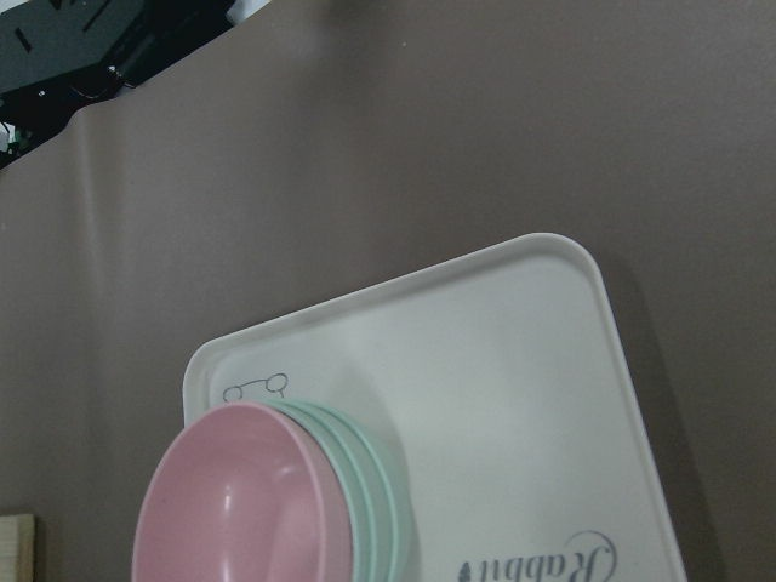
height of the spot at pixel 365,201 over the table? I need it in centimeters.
Its height is 0.0 cm.
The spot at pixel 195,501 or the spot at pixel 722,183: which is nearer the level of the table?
It's the spot at pixel 722,183.
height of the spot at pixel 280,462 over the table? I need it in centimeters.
It's 4.8 cm up.
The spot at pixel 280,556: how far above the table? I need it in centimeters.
Its height is 3.5 cm.
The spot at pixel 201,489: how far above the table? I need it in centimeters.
It's 6.7 cm up.
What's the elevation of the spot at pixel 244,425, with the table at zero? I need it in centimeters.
Its height is 8.1 cm.
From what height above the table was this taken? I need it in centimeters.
The camera is at 31.6 cm.
